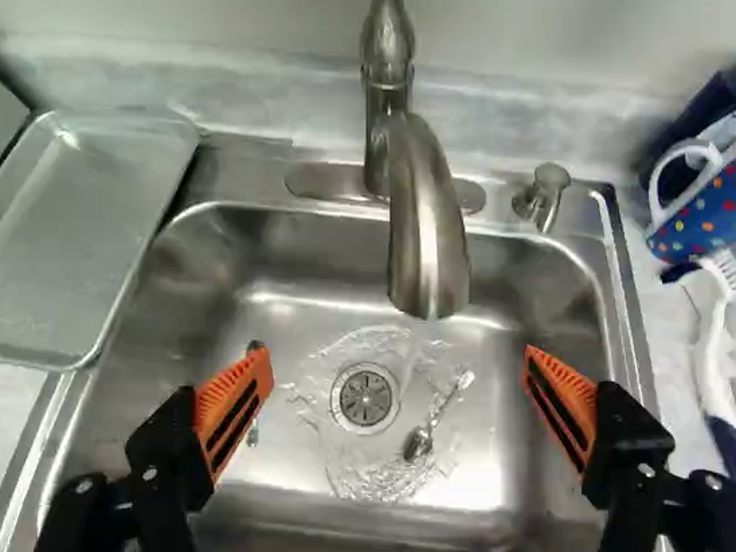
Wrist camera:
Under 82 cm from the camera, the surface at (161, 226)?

Yes.

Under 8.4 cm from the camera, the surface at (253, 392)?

No.

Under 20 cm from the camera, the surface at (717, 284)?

No.

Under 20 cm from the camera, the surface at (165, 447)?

Yes.

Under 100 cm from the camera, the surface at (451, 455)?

Yes.

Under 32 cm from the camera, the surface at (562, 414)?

Yes.

